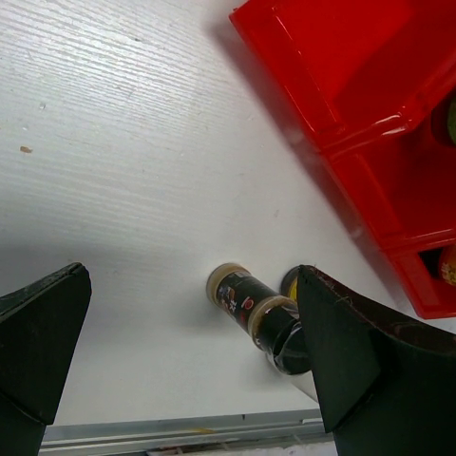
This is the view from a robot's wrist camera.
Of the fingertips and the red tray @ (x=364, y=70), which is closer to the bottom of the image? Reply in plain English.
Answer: The fingertips are nearer the bottom of the image than the red tray @ (x=364, y=70).
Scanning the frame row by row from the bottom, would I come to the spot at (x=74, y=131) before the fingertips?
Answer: No.
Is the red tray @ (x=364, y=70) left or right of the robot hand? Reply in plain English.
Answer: Confirmed: right.
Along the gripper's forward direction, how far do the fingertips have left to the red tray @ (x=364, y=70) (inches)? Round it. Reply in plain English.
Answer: Roughly 9 in ahead of the tips.
